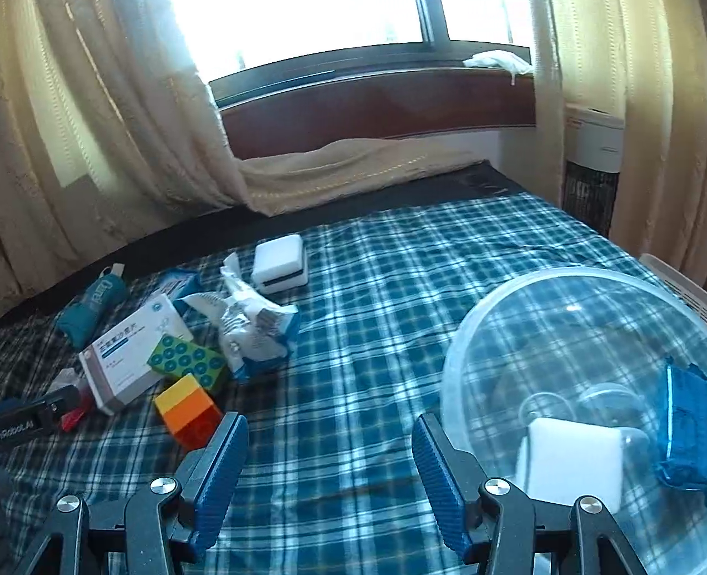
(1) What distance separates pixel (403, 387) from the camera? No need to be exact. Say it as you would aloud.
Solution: Twenty-one centimetres
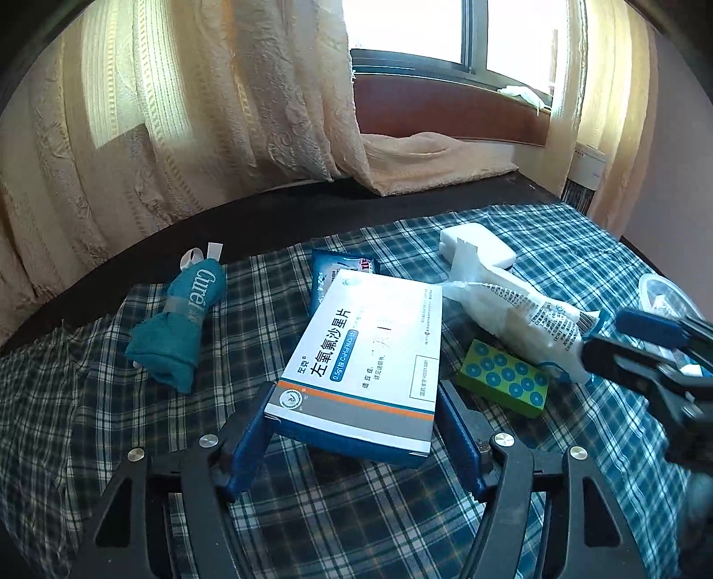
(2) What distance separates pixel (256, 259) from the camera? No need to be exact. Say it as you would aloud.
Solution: Twenty-five centimetres
